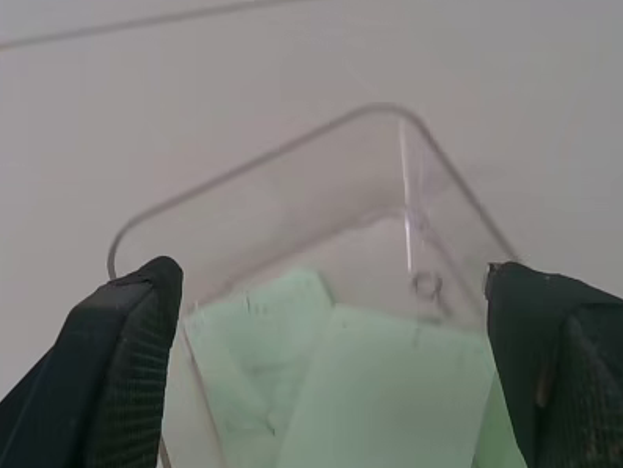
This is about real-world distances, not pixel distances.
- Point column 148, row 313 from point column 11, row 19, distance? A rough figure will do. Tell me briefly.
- ~37 centimeters
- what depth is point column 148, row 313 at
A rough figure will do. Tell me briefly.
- Looks like 8 centimeters.
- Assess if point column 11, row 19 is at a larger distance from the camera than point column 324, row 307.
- Yes
